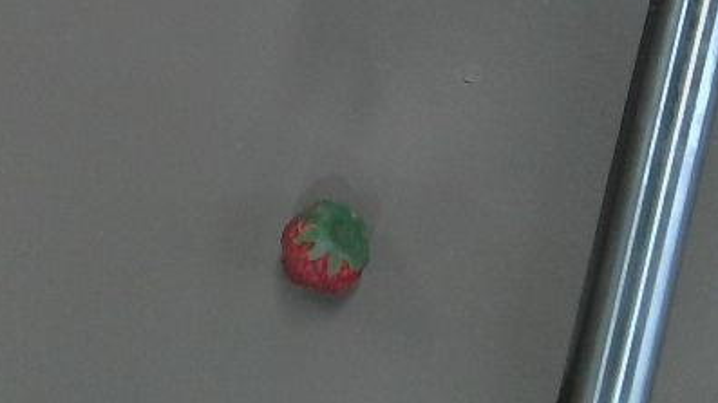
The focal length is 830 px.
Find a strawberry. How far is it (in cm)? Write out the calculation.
Location: (324, 237)
Endpoints: (283, 232), (368, 260)
Size in the image = √((368 − 283)² + (260 − 232)²) = 89 px
Physical size ≈ 3.2 cm
Depth = focal length × physical size / size in the image = 830 × 3.2 / 89 = 29.8 cm
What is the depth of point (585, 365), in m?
0.276
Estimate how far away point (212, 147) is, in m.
0.322
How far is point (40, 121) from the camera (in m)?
0.338
